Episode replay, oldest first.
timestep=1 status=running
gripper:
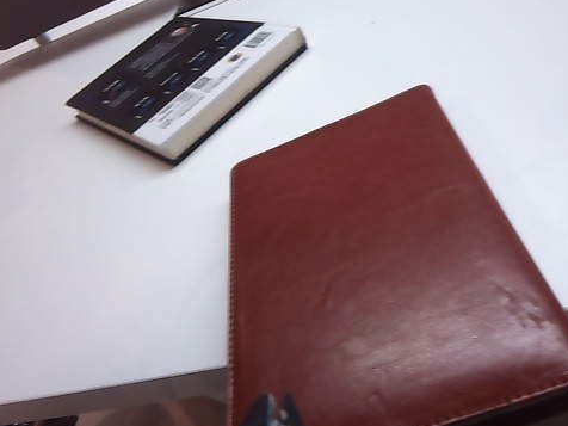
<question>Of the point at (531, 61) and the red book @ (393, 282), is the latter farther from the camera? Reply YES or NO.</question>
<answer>NO.</answer>
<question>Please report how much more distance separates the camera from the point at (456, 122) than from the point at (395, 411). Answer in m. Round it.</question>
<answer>About 0.13 m.</answer>
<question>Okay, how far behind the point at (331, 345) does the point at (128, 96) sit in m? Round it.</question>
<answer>It's 0.32 m farther away.</answer>
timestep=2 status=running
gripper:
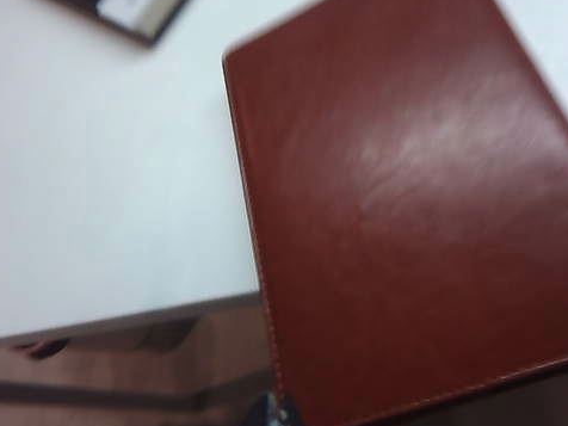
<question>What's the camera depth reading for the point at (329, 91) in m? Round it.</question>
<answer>Depth: 0.27 m.</answer>
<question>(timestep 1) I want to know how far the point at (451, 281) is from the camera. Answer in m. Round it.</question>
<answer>Roughly 0.24 m.</answer>
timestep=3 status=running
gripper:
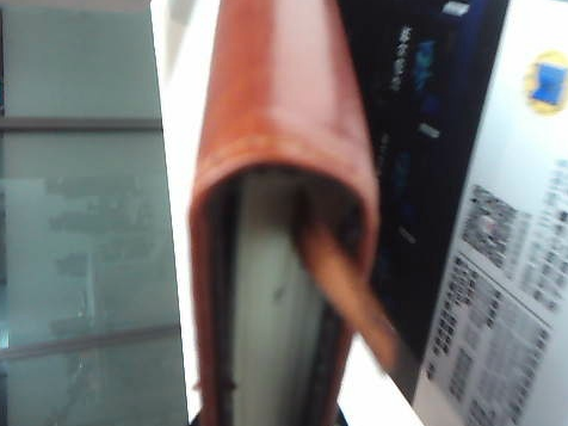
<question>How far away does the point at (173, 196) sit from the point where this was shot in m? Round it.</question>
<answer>It's 0.77 m away.</answer>
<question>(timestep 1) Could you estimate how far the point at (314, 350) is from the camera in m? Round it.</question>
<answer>0.25 m.</answer>
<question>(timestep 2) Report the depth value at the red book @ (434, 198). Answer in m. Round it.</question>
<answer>Roughly 0.22 m from the viewpoint.</answer>
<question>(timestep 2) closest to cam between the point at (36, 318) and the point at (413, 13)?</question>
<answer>The closer one is the point at (413, 13).</answer>
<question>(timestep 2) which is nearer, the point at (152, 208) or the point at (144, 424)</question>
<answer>That would be the point at (152, 208).</answer>
